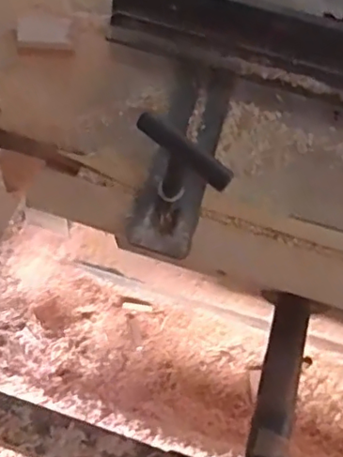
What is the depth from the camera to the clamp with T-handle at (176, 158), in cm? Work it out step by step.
Edge pixels: (205, 72), (186, 257)
True size across the view ~ 18.9 cm
Apparent size = sqrt((205 - 186)**2 + (257 - 72)**2) = 186 px
Focal length ~ 580 px
Depth = focal length * true size / apparent size = 580 * 18.9 / 186 = 58.9 cm
